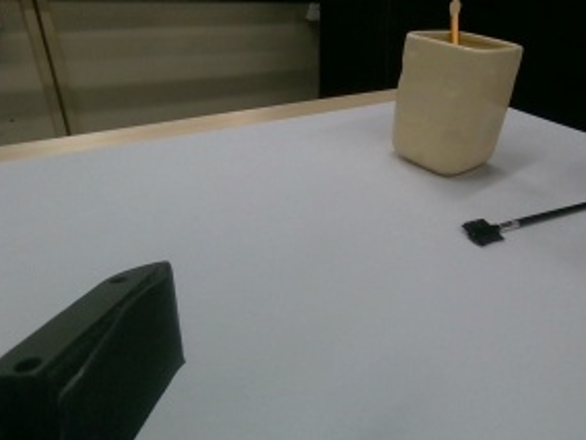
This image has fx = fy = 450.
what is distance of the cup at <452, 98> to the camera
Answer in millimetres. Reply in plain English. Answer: The distance between the lens and the cup at <452, 98> is 367 millimetres.
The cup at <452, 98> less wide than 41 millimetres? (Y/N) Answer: N.
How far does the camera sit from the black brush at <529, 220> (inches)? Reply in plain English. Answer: The black brush at <529, 220> sits 13.7 inches from the camera.
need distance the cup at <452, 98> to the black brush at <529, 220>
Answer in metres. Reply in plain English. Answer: As the crow flies, the cup at <452, 98> to the black brush at <529, 220> is 0.117 metres.
